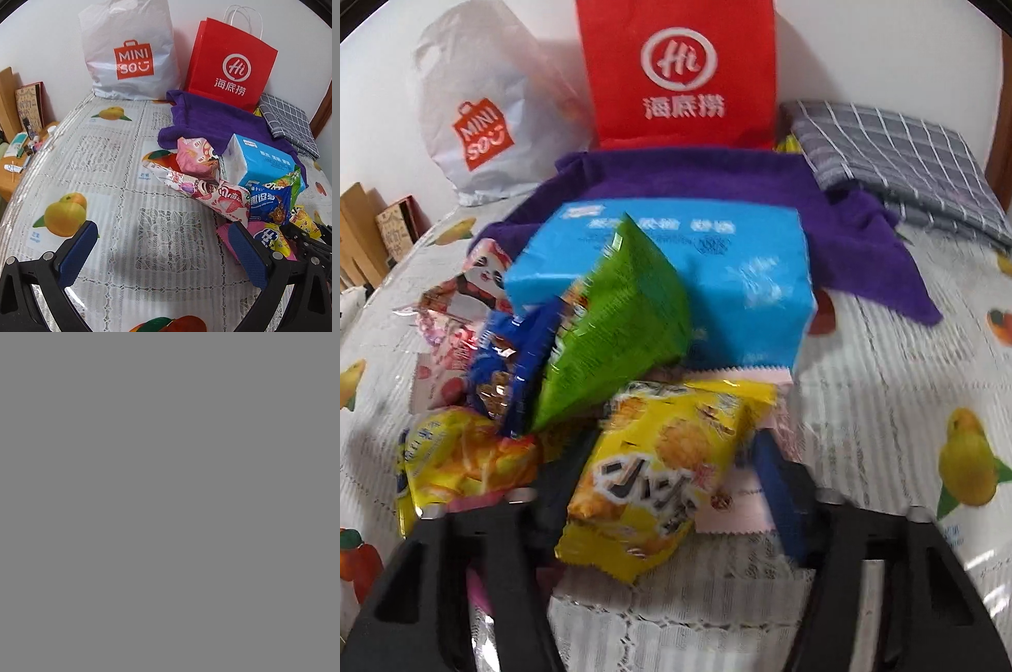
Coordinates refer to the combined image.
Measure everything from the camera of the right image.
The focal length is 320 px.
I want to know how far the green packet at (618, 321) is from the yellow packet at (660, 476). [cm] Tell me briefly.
About 5.4 cm.
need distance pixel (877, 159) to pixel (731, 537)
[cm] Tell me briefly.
Close to 40.1 cm.
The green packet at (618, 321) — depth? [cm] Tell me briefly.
I'd estimate 10.7 cm.
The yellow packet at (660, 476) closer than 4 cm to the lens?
nope
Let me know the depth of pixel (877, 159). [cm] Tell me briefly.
Estimated at 27.8 cm.
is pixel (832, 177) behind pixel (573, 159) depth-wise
nope
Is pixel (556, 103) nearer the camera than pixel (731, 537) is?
nope
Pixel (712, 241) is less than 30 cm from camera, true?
yep
